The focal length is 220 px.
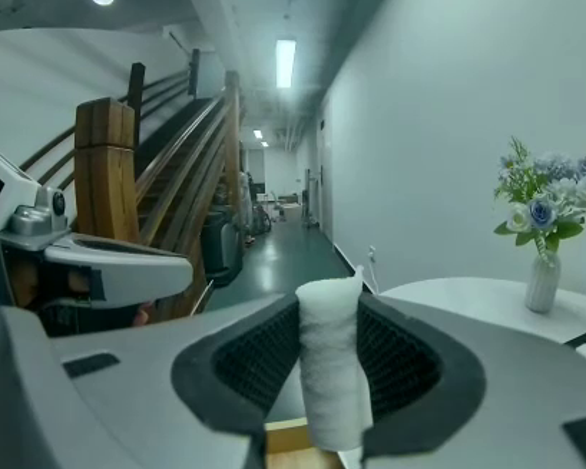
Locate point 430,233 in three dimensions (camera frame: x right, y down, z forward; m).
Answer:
(0.594, 0.013, 0.831)

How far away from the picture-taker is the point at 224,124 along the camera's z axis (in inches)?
87.97

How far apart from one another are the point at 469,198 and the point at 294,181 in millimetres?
4120

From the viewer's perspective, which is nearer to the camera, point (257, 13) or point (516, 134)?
point (516, 134)

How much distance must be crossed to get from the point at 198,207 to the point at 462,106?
1.810m

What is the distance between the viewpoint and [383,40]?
3.023 feet

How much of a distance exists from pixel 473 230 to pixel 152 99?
13.033ft

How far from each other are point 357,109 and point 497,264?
1557 millimetres

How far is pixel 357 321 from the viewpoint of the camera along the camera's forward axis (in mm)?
107

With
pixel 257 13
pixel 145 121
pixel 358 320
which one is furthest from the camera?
pixel 145 121

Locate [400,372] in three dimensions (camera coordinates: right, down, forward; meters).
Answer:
(0.038, 0.054, 0.072)

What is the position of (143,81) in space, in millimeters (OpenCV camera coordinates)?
(-2202, -1993, 2313)

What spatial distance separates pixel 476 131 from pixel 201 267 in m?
1.942

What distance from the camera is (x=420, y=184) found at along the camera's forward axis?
860 mm

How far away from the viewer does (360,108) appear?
145.8cm

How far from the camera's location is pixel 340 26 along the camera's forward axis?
1518 millimetres

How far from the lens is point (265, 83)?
2.876 metres

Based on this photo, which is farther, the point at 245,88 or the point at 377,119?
the point at 245,88

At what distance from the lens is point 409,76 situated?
0.772m

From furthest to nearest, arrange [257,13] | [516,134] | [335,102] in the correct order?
1. [335,102]
2. [257,13]
3. [516,134]

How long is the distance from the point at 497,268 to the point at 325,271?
181.6 cm

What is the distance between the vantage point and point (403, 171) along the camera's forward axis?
0.988 metres

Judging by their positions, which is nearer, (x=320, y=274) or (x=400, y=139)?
(x=400, y=139)
